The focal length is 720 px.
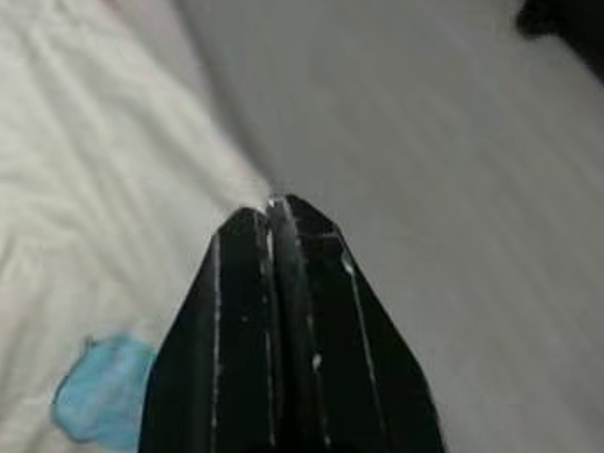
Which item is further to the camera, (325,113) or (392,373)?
(325,113)

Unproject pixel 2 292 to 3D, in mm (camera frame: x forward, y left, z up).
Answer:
(423, 179, -40)

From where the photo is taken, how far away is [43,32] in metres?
0.494

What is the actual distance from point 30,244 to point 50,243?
12mm

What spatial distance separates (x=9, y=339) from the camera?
16.79 inches

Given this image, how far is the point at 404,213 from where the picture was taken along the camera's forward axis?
0.934m

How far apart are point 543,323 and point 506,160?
215 mm

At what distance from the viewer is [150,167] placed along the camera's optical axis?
0.454 m

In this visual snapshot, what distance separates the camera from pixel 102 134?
0.457 metres

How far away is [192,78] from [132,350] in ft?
0.712

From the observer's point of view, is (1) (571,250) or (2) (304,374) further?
(1) (571,250)

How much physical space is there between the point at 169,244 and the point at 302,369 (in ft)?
1.238

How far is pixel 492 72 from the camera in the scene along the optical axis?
1.040 m

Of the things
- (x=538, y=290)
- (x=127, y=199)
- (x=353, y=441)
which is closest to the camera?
(x=353, y=441)

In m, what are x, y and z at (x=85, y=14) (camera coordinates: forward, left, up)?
(0.513, 0.161, 0.157)

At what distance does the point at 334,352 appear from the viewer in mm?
76

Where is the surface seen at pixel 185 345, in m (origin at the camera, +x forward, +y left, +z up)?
(0.079, 0.013, -0.013)

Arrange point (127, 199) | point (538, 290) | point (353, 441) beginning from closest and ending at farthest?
1. point (353, 441)
2. point (127, 199)
3. point (538, 290)

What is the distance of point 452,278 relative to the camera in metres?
0.900

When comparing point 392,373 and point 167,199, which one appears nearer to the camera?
point 392,373

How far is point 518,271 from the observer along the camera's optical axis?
90.9cm

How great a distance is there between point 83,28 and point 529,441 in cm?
63.7

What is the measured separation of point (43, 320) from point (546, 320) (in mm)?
633
